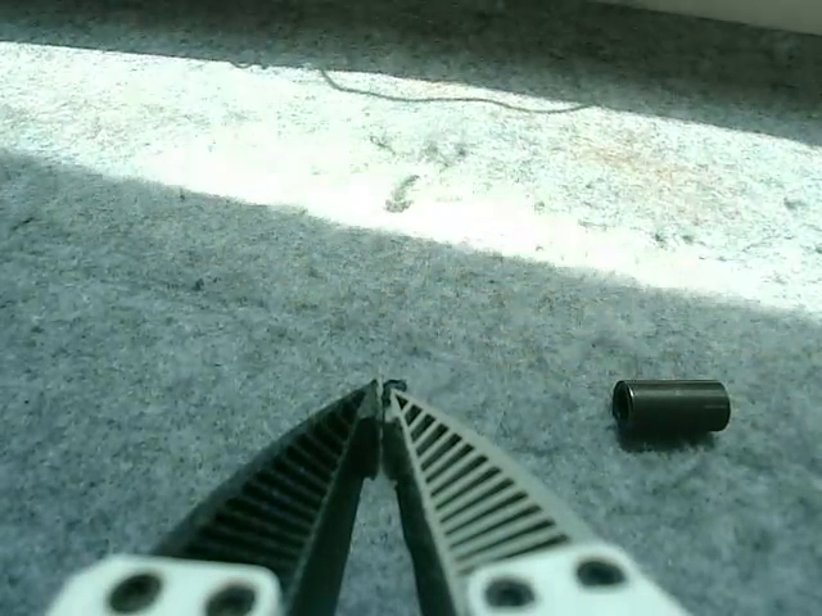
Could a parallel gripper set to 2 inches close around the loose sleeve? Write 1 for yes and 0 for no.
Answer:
1
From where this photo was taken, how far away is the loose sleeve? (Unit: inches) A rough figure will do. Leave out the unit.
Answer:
8
